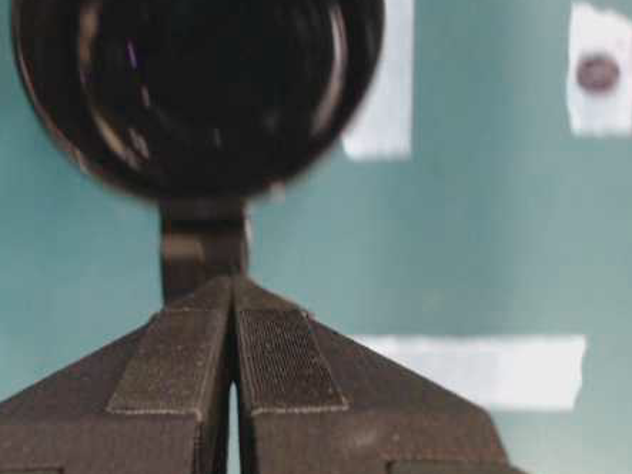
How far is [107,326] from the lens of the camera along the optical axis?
24.1cm

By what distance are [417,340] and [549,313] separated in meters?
0.036

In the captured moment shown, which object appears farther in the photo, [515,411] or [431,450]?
[515,411]

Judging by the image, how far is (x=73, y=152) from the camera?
17.6cm

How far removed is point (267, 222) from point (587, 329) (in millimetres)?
89

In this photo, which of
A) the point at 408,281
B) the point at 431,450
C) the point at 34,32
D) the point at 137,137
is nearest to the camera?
the point at 431,450

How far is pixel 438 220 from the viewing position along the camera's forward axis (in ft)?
0.796

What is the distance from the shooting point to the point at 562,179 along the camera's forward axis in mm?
243

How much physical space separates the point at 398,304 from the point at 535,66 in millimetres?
71

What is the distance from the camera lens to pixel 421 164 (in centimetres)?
24.2

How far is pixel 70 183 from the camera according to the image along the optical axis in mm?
239

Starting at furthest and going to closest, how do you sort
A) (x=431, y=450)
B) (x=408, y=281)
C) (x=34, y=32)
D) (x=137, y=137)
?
(x=408, y=281) > (x=137, y=137) > (x=34, y=32) > (x=431, y=450)

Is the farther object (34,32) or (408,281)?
(408,281)

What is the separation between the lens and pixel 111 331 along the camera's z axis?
0.791 feet

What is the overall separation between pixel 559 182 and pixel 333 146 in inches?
3.58

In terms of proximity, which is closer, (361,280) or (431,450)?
(431,450)

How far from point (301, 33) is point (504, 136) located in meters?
0.060

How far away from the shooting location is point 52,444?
80 mm

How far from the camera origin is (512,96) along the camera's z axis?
0.794 feet

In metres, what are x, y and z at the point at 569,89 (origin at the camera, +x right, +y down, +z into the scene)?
(0.066, -0.038, 0.242)

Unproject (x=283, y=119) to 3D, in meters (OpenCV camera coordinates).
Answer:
(-0.008, -0.029, 0.227)

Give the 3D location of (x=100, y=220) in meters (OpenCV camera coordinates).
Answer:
(-0.058, -0.004, 0.240)
